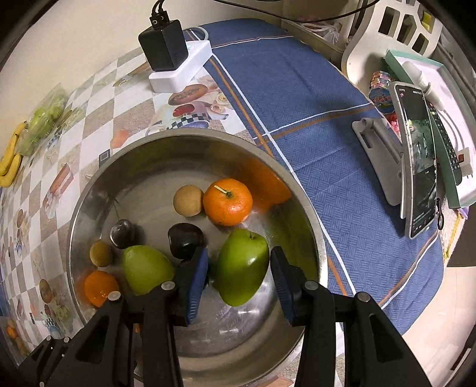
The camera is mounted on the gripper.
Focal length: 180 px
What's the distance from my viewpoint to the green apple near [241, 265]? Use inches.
4.0 in
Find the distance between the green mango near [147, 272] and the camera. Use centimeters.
11.0 cm
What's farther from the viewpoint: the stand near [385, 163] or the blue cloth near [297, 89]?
the blue cloth
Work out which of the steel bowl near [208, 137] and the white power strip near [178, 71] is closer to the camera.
the steel bowl
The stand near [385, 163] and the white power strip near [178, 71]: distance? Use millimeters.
274 mm
